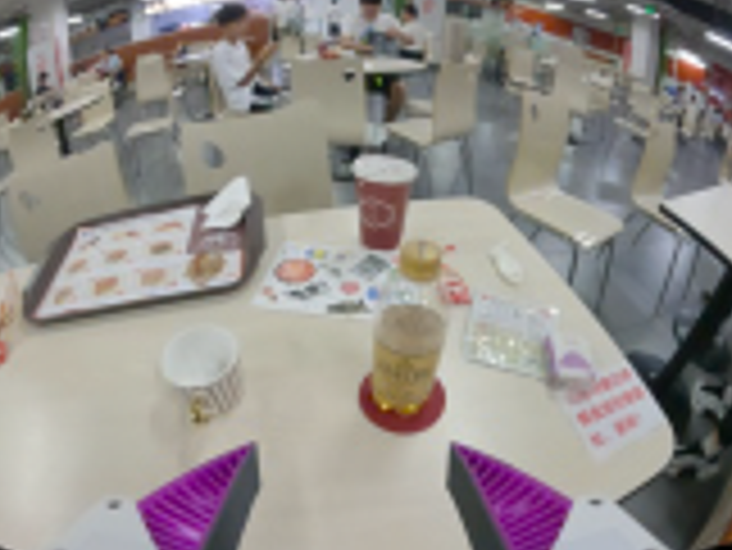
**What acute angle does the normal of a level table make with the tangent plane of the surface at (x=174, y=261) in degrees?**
88

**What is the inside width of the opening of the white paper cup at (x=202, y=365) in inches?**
2.9

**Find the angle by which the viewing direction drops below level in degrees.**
37

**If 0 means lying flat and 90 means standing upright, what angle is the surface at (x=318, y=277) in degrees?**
1

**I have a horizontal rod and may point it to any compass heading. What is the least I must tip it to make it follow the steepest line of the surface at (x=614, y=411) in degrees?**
1

